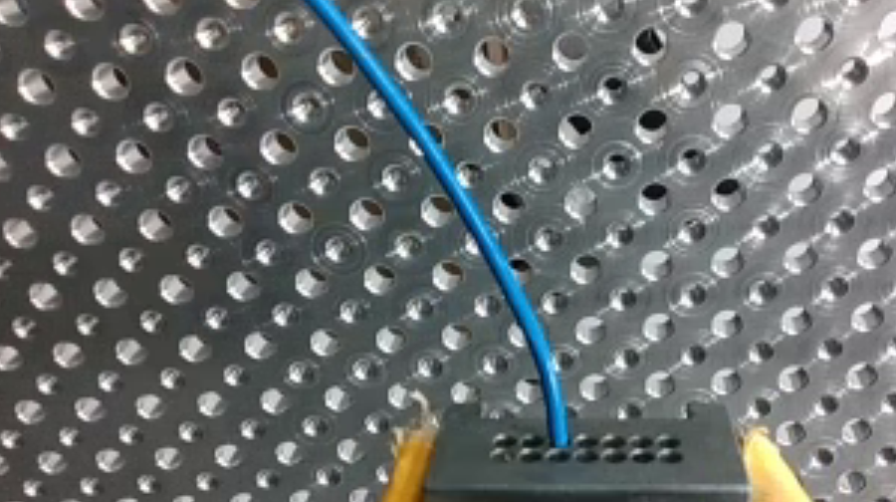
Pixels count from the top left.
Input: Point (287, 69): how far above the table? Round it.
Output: Its height is 0 cm.
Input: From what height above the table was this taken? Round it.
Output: The camera is at 23 cm.
